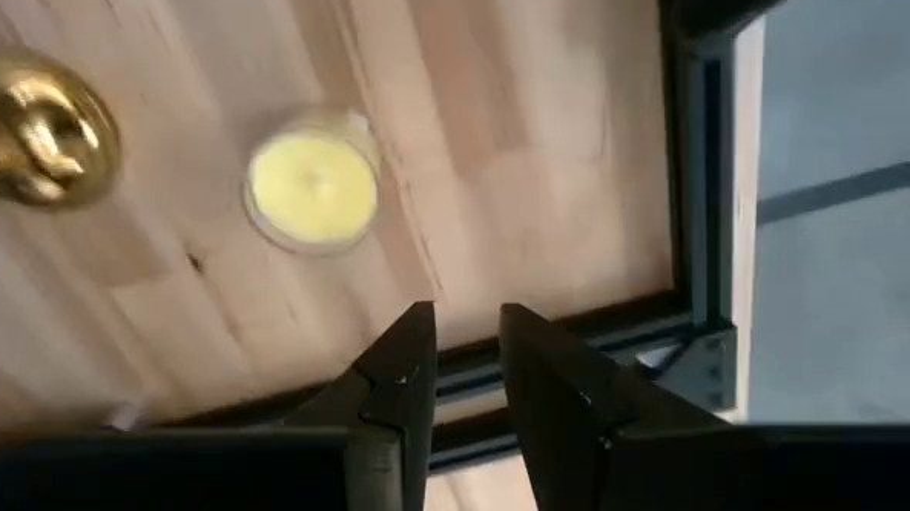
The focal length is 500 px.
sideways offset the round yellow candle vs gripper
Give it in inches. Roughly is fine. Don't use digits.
left two inches
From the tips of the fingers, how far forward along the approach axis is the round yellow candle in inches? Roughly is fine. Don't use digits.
four inches
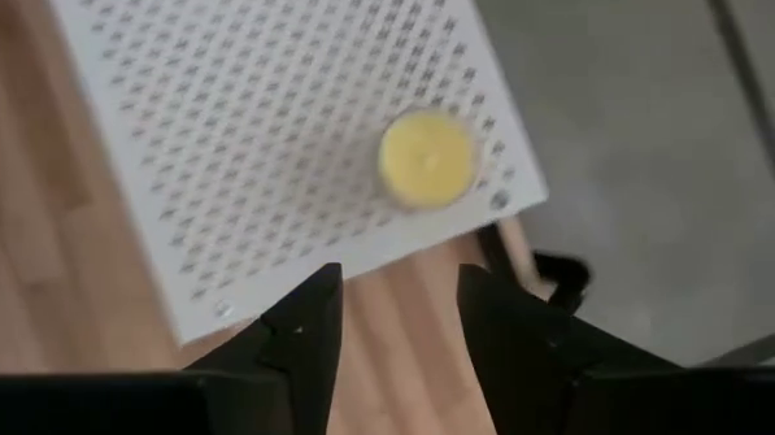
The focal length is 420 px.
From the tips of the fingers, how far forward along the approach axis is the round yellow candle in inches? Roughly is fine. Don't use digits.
four inches
